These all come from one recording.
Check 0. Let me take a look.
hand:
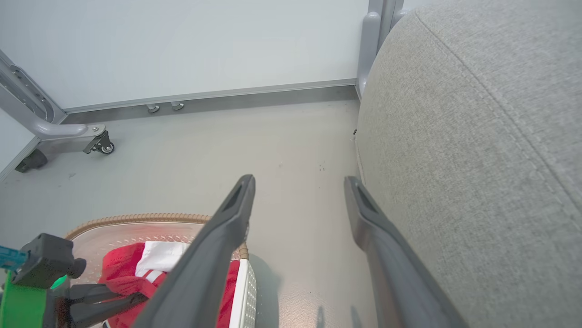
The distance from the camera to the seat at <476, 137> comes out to 133mm.
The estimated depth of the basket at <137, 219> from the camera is 302mm.
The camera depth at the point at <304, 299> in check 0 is 344mm.
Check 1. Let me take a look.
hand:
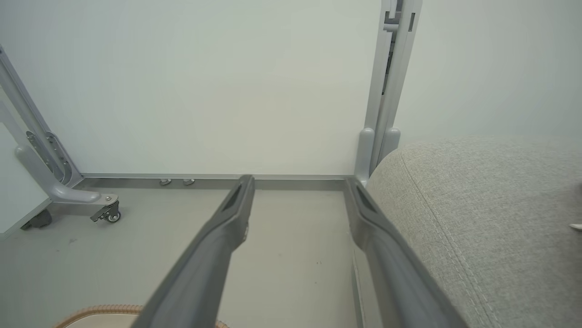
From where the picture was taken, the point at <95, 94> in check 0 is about 628mm away.
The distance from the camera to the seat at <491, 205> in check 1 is 196mm.
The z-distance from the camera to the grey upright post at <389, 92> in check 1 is 528mm.
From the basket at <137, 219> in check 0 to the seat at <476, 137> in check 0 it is 378mm.
